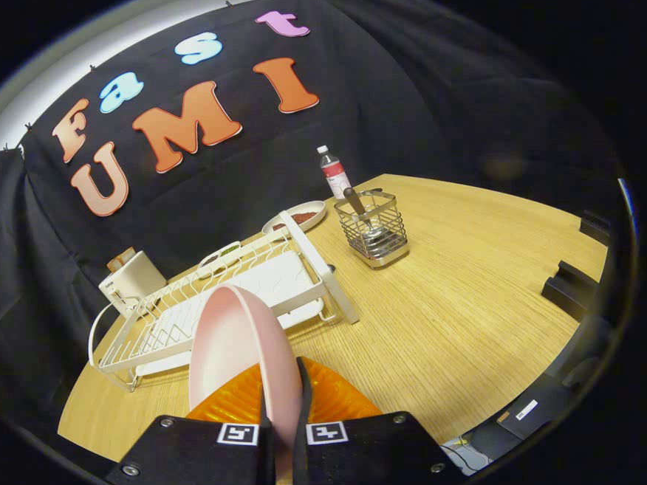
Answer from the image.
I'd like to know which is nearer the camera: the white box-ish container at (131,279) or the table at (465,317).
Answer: The table is closest.
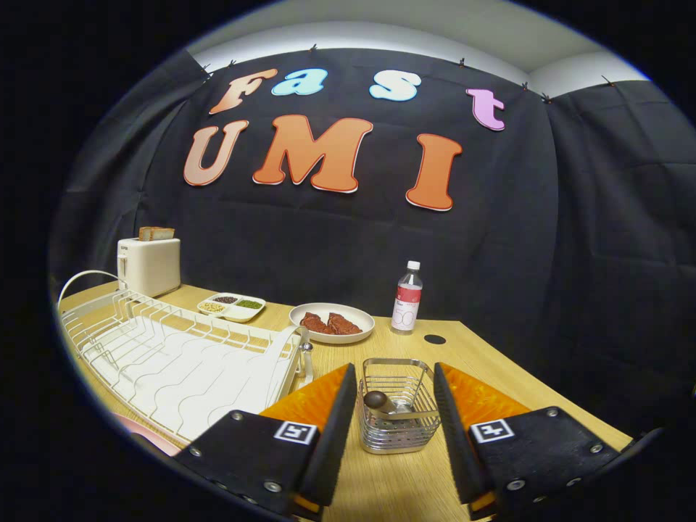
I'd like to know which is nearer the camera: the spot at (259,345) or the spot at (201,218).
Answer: The spot at (259,345) is closest.
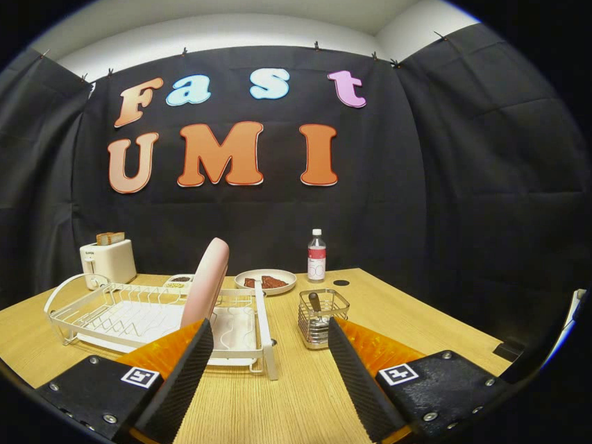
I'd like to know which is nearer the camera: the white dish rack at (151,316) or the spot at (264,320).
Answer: The spot at (264,320) is closest.
